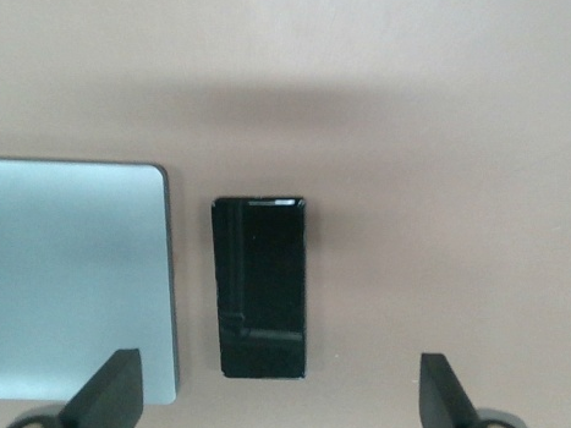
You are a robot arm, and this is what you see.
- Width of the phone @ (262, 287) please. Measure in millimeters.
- 71 mm
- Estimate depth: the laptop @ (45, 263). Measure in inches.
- 14.6 in
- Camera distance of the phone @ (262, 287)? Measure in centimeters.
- 37.9 cm
